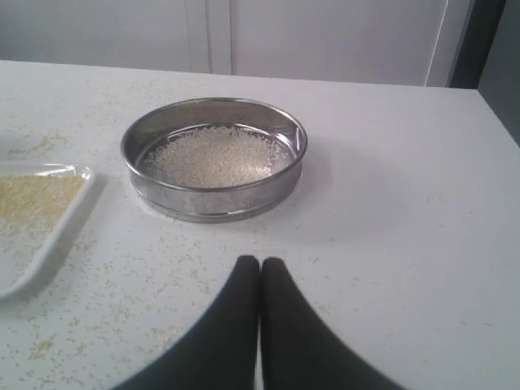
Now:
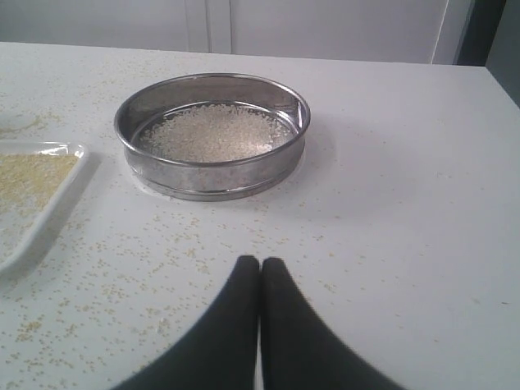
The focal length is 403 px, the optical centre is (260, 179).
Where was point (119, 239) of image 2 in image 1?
[125, 260]
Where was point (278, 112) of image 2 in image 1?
[277, 135]
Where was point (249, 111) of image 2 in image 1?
[249, 133]
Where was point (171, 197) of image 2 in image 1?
[174, 219]
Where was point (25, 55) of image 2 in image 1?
[32, 74]
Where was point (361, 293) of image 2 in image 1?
[353, 314]
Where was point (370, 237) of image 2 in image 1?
[363, 260]
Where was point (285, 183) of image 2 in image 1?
[282, 205]
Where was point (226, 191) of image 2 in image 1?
[227, 214]
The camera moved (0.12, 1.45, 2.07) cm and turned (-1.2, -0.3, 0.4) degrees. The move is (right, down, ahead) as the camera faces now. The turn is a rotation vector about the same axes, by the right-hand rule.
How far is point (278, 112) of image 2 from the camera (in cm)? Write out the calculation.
Match in image 1: (277, 135)
Lens distortion: small
With the camera's turn undone = (277, 135) rotated by (1.2, 0.3, -0.4) degrees = (279, 126)
Disparity in y = 126 − 112 = 14 px
Pixels from centre = 126 − 179 = -53 px
Depth = (focal length × move down − pixels from centre × move ahead) ÷ disparity = (403 × 1.45 − (-53) × 2.07) ÷ 14 = (584.35 − (-109.71)) ÷ 14 = 694.06 ÷ 14 = 49.6 cm
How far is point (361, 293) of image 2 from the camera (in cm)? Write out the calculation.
Match in image 1: (353, 314)
Lens distortion: small
With the camera's turn undone = (353, 314) rotated by (1.2, 0.3, -0.4) degrees = (355, 304)
Disparity in y = 304 − 293 = 11 px
Pixels from centre = 304 − 179 = 125 px
Depth = (focal length × move down − pixels from centre × move ahead) ÷ disparity = (403 × 1.45 − 125 × 2.07) ÷ 11 = (584.35 − 258.75) ÷ 11 = 325.6 ÷ 11 = 29.6 cm
